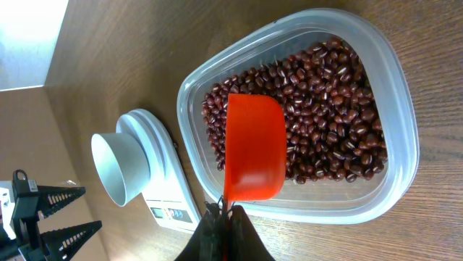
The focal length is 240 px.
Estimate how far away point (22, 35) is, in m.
0.609
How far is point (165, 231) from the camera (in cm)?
49.0
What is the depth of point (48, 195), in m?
0.409
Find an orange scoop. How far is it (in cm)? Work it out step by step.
Location: (256, 130)
Opposite edges: (226, 149), (286, 151)
Apparent size = sqrt((286 - 226)^2 + (151 - 149)^2) = 60 px
True size: about 2.9 cm
Depth = focal length * true size / apparent size = 240 * 2.9 / 60 = 11.6 cm
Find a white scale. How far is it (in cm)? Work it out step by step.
Location: (166, 192)
Opposite edges: (133, 110), (183, 231)
Apparent size = sqrt((183 - 133)^2 + (231 - 110)^2) = 131 px
True size: about 21.8 cm
Depth = focal length * true size / apparent size = 240 * 21.8 / 131 = 39.9 cm
